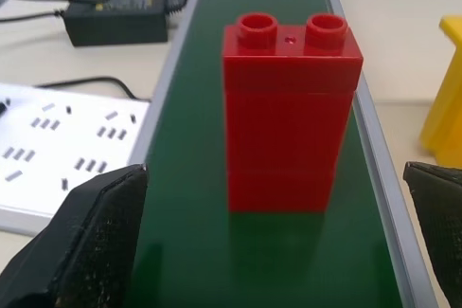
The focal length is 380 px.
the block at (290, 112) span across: 3.1 cm
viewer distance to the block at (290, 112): 9.6 cm
